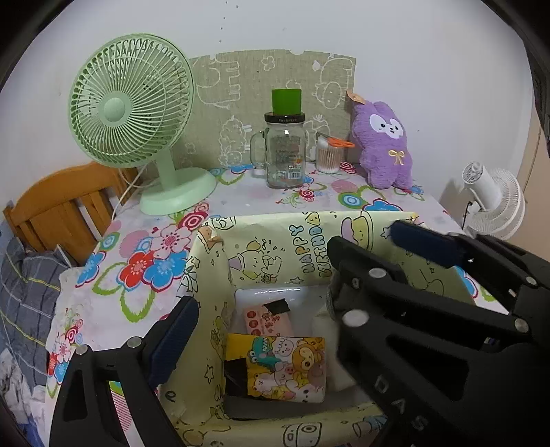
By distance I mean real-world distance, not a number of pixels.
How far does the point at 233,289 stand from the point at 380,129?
1.382 feet

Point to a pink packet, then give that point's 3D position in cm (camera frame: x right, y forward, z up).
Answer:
[268,322], at (-0.8, 18.4, -7.5)

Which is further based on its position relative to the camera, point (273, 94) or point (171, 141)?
point (273, 94)

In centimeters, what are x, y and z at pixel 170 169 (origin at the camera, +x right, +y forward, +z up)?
(-21.1, 36.5, 14.1)

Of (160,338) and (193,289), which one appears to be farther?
(193,289)

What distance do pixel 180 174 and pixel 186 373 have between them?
0.43m

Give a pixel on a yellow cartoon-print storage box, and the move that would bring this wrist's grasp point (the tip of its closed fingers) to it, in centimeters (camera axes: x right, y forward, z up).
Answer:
(303, 241), offset (2.2, 4.6, 3.4)

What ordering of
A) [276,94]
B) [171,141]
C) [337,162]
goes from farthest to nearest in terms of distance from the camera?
[337,162]
[276,94]
[171,141]

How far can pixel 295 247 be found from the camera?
0.588ft

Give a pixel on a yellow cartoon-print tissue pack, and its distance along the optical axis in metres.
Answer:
[275, 370], 0.129 metres

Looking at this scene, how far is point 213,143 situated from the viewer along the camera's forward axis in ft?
1.50

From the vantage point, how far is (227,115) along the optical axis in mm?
413

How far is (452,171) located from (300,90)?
66.2cm

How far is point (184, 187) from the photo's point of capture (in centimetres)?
37.9

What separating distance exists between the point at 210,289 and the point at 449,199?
2.999 feet

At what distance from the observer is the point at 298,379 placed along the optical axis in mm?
124

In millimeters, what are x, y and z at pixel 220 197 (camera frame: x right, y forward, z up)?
(-106, 384, 80)

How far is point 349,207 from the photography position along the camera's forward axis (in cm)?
35.0

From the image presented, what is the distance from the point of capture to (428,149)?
49.5 centimetres

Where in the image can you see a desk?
[241, 196]

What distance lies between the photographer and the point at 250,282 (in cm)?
20.6
